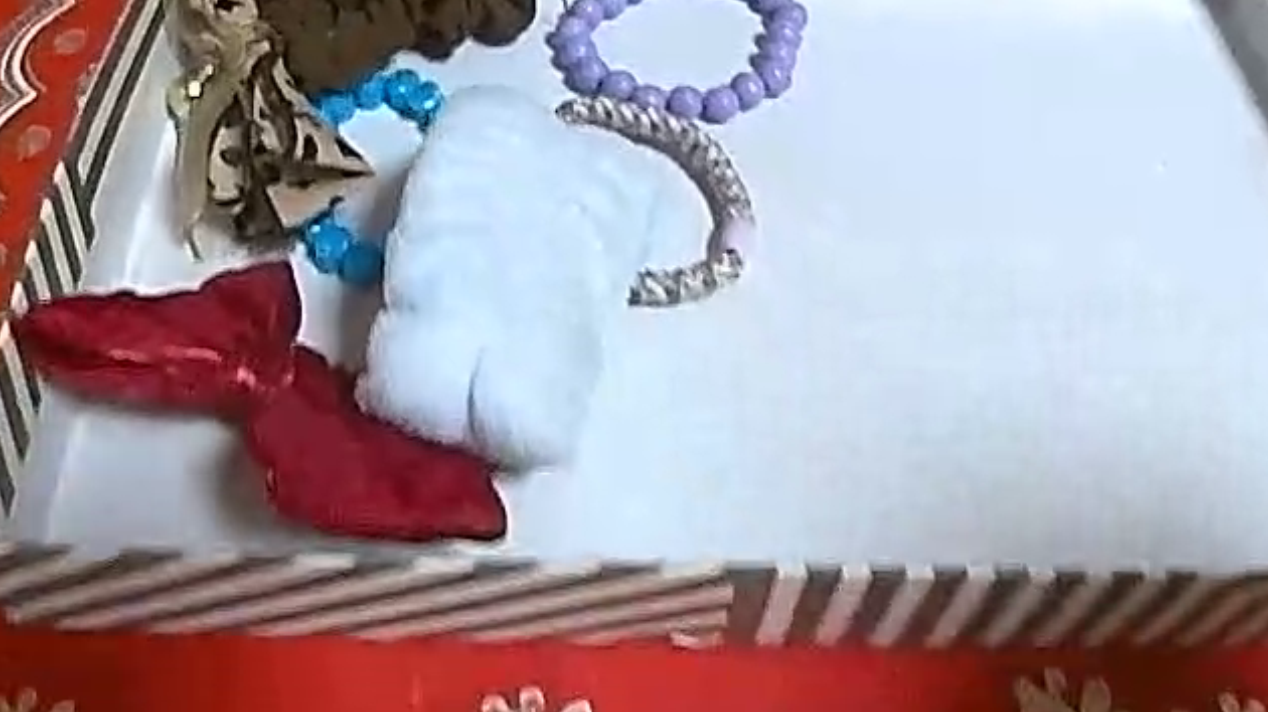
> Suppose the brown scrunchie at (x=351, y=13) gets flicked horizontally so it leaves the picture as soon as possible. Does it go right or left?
left
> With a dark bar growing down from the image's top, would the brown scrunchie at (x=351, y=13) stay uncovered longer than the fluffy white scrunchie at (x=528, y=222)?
no
